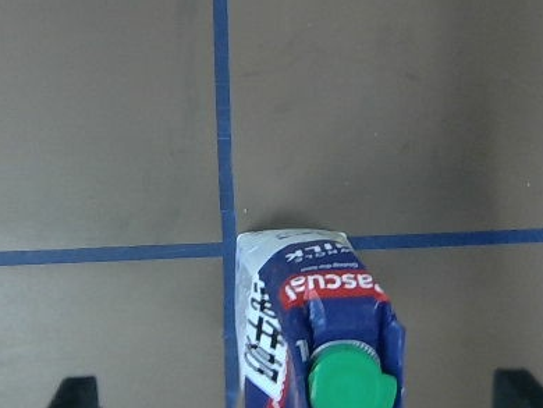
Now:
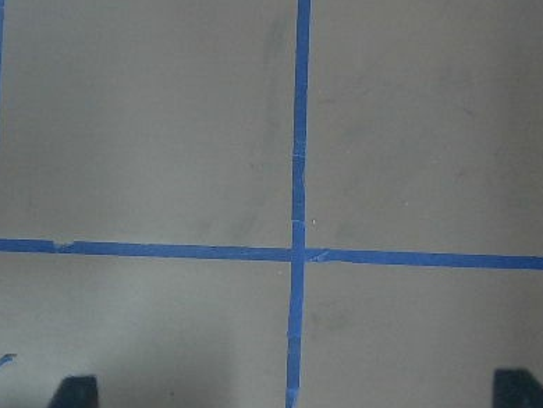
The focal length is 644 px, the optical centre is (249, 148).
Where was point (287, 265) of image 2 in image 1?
[218, 260]
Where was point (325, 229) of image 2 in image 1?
[258, 217]
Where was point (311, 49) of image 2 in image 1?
[230, 14]
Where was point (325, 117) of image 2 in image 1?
[250, 93]
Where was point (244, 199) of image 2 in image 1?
[165, 192]
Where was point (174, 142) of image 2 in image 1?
[80, 132]
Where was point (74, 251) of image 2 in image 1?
out of view
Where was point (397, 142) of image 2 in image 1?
[333, 116]
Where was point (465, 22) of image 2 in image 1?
out of view
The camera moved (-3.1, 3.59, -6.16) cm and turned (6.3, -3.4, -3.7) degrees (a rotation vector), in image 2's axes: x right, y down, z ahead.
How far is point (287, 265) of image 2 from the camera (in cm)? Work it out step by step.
In image 1: (218, 260)
Lens distortion: small
With the camera's turn undone = (218, 260) rotated by (-6.3, 3.4, 3.7) degrees = (246, 333)
Disparity in y = 333 - 265 = 68 px
Pixels from centre = 333 - 148 = 185 px
Depth = (focal length · move down - pixels from centre · move ahead) / disparity = (644 · 3.59 - 185 · (-6.16)) / 68 = (2311.96 - (-1139.6)) / 68 = 3451.56 / 68 = 50.8 cm
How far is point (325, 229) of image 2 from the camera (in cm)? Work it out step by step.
In image 1: (258, 217)
Lens distortion: small
With the camera's turn undone = (258, 217) rotated by (-6.3, 3.4, 3.7) degrees = (290, 292)
Disparity in y = 292 - 229 = 63 px
Pixels from centre = 292 - 148 = 144 px
Depth = (focal length · move down - pixels from centre · move ahead) / disparity = (644 · 3.59 - 144 · (-6.16)) / 63 = (2311.96 - (-887.04)) / 63 = 3199 / 63 = 50.8 cm
